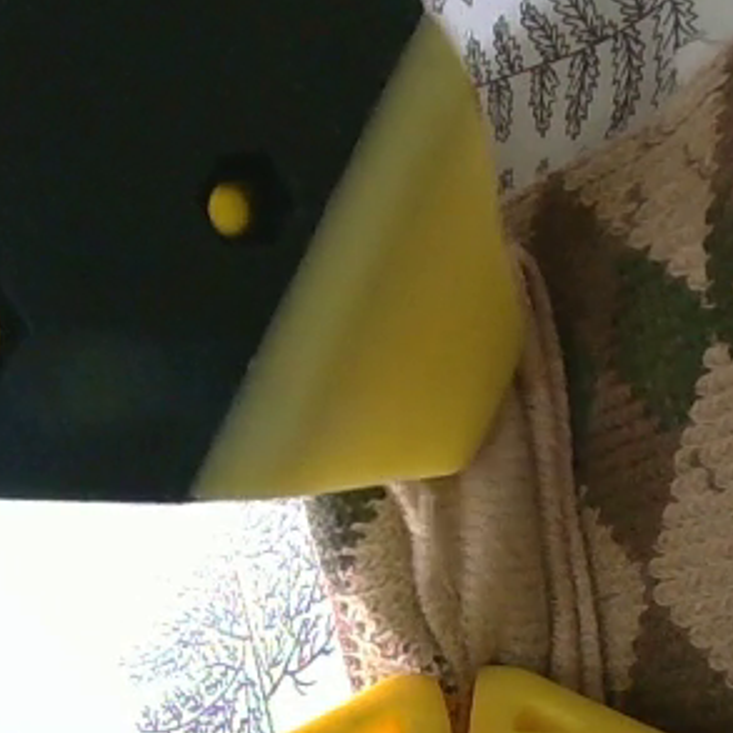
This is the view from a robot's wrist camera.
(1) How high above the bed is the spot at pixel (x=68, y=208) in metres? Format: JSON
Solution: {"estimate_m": 0.06}
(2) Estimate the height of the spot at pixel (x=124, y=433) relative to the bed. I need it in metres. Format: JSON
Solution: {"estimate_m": 0.06}
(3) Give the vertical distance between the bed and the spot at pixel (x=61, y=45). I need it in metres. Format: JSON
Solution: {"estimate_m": 0.06}
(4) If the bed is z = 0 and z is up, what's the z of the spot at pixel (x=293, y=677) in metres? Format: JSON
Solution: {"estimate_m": 0.00}
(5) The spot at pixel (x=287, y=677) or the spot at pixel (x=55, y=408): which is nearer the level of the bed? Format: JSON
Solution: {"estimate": "spot at pixel (x=287, y=677)"}
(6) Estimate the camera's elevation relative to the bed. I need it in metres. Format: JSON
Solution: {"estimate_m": 0.09}
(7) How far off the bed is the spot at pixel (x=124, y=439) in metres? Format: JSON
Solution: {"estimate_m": 0.06}
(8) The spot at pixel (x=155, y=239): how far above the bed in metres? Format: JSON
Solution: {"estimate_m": 0.06}
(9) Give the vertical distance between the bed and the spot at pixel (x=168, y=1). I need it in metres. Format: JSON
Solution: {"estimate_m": 0.06}
